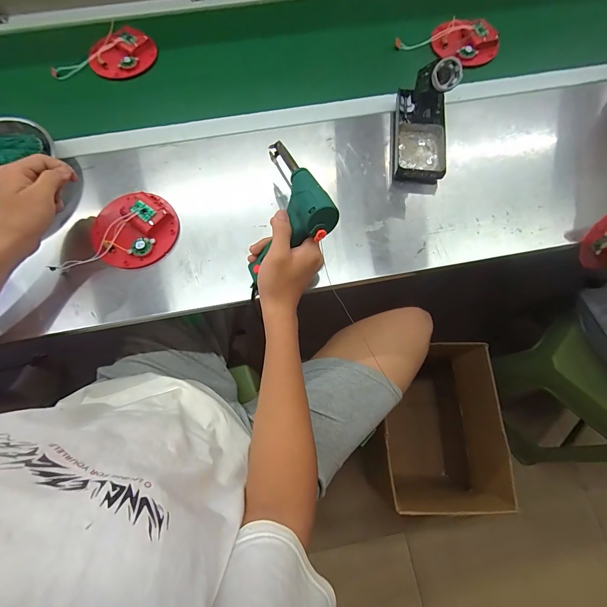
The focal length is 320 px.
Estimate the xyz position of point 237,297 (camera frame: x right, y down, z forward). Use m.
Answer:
(-0.093, -0.008, 0.451)

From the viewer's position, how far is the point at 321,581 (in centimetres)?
30.6

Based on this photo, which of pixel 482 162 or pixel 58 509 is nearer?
pixel 58 509

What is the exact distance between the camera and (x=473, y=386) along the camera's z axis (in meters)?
0.820

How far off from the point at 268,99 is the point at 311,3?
204 mm

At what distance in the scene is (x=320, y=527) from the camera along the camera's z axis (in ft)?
3.316

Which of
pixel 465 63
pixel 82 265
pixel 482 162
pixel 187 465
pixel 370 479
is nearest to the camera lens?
pixel 187 465

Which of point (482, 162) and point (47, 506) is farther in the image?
point (482, 162)

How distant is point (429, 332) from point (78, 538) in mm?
525

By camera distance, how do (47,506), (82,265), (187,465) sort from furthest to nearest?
(82,265) > (187,465) > (47,506)

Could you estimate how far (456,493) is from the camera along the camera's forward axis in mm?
813

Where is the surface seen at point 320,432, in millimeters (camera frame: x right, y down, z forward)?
(27, 198, 492)

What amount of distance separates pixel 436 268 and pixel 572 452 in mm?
786

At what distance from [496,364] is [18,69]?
1.262 m

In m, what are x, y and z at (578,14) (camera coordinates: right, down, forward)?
(0.609, -0.639, 0.708)

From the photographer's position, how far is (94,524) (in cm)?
20.6

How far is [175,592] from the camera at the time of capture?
0.195m

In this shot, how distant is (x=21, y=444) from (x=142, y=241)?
0.294 metres

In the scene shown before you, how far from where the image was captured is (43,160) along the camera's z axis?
1.331 ft

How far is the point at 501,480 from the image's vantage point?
73.3 cm

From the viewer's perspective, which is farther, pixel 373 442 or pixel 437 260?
pixel 373 442

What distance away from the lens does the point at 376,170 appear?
1.702ft

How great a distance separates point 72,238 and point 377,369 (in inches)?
19.95
